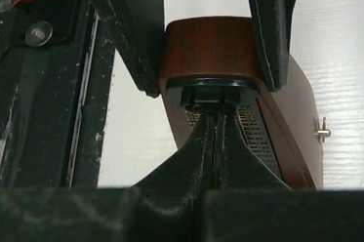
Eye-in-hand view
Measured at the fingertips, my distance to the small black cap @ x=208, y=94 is 0.021 m.
